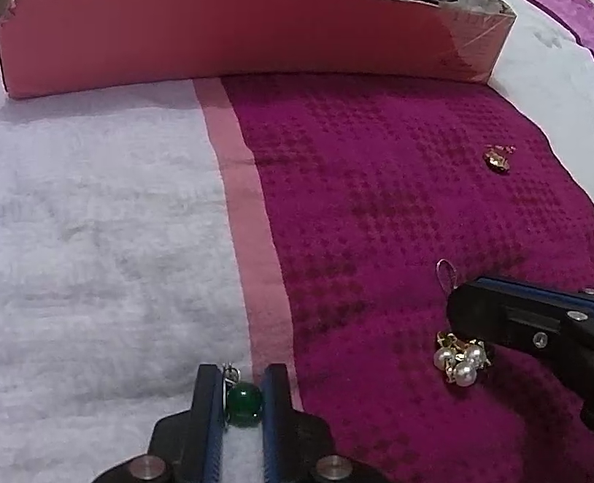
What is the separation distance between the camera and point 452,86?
23.1 cm

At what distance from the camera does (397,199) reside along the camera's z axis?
15.9 centimetres

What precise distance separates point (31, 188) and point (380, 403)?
0.411ft

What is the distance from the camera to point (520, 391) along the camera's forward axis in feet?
0.420

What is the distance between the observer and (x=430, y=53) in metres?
0.215

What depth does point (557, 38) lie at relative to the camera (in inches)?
15.33

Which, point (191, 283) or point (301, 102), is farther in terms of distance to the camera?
point (301, 102)

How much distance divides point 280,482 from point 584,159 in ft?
0.826

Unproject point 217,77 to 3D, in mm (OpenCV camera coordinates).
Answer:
(-33, -71, 184)

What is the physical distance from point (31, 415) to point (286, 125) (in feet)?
0.437

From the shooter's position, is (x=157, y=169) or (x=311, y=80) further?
(x=311, y=80)

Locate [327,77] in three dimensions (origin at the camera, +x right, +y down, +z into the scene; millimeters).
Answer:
(16, -77, 202)

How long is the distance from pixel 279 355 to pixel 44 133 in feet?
0.375

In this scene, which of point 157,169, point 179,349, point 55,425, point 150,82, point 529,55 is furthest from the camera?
point 529,55

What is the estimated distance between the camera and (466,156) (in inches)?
7.45

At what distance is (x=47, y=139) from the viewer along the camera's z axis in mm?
140

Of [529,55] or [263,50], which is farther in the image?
[529,55]

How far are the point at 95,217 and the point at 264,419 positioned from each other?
0.077 metres

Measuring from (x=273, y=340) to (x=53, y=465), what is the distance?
0.066 meters

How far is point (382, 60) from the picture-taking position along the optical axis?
0.685ft

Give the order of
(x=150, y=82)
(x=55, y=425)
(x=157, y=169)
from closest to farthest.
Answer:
(x=55, y=425) → (x=157, y=169) → (x=150, y=82)

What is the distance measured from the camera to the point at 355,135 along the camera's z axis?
17.6 centimetres

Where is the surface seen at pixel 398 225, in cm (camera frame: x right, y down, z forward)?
(3.5, -0.6, 15.2)
